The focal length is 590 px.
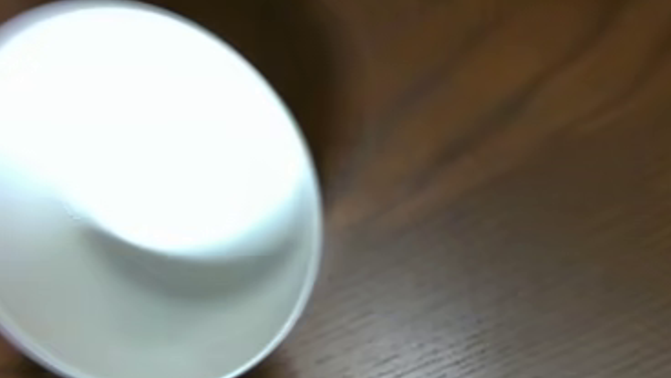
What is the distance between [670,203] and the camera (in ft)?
0.634

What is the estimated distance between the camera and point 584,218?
0.655 ft

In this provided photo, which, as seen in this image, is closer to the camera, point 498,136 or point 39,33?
point 39,33

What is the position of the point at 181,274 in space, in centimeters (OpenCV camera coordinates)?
(-5.8, 3.3, 23.2)

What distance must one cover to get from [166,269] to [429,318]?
0.102m

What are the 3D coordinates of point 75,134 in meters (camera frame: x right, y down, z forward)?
(-0.089, -0.018, 0.216)

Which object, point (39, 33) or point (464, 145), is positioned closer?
point (39, 33)

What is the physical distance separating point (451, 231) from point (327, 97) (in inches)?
2.52

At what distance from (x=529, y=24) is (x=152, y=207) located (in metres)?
0.149

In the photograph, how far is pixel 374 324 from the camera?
22.2cm

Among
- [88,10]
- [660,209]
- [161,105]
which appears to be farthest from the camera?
[161,105]

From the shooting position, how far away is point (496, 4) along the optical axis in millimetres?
193

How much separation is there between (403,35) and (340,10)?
0.023 metres

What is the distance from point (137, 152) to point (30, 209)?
4.0 cm

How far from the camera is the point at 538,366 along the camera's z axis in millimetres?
213

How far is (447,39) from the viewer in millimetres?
198

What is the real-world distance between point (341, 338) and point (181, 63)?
11.4cm

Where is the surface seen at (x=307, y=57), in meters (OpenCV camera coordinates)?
(-0.009, -0.045, 0.208)

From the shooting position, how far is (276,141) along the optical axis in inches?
8.34

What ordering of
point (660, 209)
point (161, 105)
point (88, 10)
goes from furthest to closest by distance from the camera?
point (161, 105)
point (660, 209)
point (88, 10)

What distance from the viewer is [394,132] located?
0.679ft

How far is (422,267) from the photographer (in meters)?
0.214

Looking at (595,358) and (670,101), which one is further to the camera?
(595,358)
